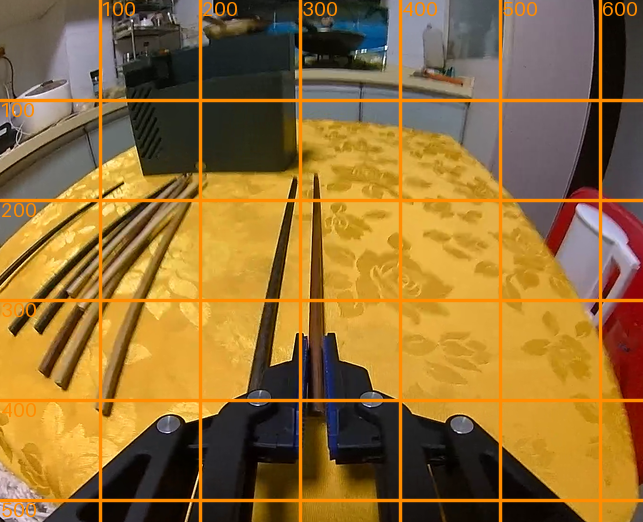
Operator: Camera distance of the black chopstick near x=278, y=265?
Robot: 18.5 centimetres.
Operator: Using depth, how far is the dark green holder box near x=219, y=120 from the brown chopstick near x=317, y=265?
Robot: 21.4 centimetres.
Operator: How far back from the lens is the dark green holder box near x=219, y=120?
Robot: 27.9 centimetres.
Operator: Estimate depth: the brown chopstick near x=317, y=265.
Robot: 18.5 centimetres.
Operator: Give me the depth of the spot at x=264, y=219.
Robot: 23.3 centimetres.
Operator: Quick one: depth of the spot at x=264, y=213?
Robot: 23.9 centimetres.
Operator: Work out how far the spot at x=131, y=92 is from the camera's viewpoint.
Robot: 25.7 centimetres.
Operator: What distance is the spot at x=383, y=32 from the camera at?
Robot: 110.9 centimetres.
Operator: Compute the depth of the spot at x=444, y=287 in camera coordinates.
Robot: 17.3 centimetres.
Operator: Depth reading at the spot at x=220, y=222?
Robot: 23.0 centimetres.
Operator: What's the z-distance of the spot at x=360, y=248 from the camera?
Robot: 20.3 centimetres.
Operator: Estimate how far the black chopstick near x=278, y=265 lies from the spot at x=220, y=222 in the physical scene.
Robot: 8.0 centimetres.
